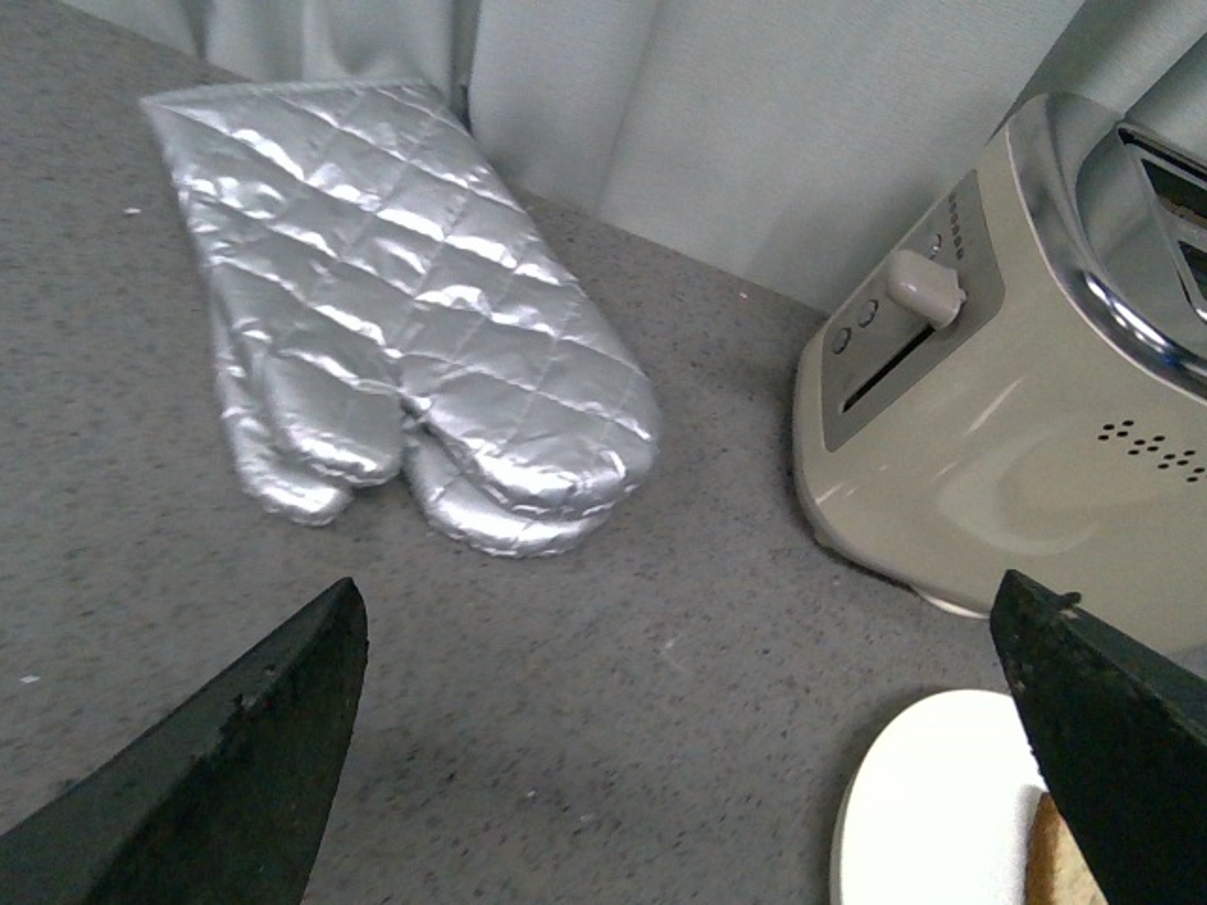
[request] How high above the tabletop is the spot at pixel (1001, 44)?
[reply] ~7.2 in
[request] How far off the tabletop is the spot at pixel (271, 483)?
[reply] ~0.6 in
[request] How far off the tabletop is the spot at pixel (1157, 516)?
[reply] ~4.9 in
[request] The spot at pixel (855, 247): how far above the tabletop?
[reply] ~2.2 in
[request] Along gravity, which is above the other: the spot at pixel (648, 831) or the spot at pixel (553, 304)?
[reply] the spot at pixel (553, 304)
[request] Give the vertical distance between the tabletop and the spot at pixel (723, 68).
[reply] ~4.5 in
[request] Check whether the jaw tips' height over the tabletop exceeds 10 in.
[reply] no
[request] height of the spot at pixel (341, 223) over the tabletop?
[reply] ~1.3 in
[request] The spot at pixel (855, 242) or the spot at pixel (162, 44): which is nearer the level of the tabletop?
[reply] the spot at pixel (162, 44)
